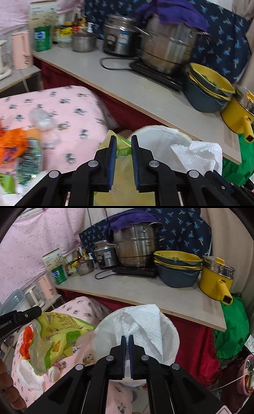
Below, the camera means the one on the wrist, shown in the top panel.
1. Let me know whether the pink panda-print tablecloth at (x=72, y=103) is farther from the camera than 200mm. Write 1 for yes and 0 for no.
1
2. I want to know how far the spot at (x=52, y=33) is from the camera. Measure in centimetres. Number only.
82.2
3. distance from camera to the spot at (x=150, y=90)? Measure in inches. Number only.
20.8
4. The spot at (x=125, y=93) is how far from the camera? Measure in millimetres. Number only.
475
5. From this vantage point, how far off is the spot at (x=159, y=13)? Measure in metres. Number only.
0.392
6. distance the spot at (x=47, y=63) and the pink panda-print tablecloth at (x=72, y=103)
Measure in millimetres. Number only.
452
